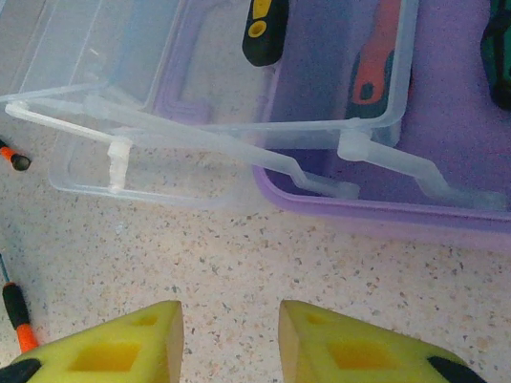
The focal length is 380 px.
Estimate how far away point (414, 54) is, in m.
0.208
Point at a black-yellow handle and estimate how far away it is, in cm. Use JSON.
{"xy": [268, 12], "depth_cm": 15.5}
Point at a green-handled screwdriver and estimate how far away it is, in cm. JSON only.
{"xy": [504, 44], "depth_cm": 16.1}
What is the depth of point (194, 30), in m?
0.313
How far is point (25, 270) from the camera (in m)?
0.324
